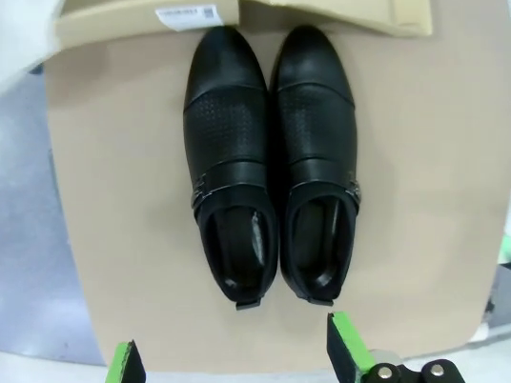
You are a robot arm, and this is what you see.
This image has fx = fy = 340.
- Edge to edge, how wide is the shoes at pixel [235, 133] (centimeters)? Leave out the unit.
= 8
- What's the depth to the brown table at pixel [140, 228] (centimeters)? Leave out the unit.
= 41
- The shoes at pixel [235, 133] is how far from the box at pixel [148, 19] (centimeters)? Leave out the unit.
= 13
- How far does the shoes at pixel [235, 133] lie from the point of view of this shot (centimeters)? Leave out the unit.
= 30
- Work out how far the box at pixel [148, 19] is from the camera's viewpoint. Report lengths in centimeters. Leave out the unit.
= 27
